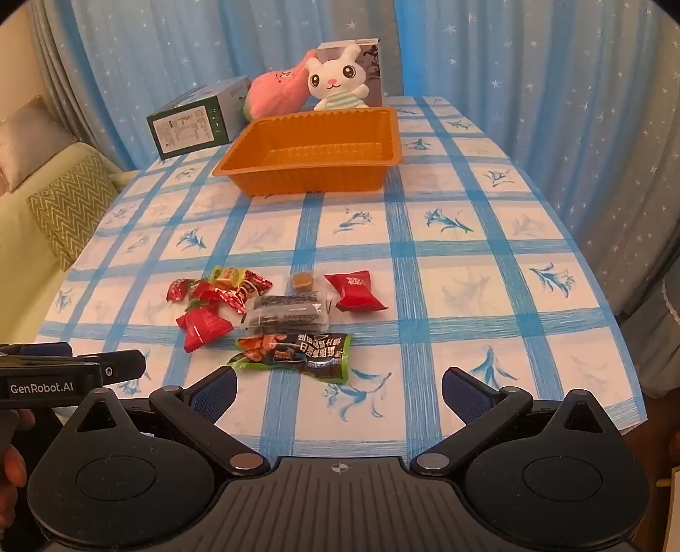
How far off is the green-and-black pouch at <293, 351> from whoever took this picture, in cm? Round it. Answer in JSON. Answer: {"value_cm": 27}
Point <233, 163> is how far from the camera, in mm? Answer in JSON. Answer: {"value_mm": 461}
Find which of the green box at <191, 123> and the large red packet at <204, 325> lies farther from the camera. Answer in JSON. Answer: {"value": "green box"}
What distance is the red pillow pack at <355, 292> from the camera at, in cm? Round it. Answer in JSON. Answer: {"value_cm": 30}
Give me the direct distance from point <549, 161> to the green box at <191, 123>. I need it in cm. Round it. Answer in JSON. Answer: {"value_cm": 103}
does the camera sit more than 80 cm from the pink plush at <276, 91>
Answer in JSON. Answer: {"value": false}
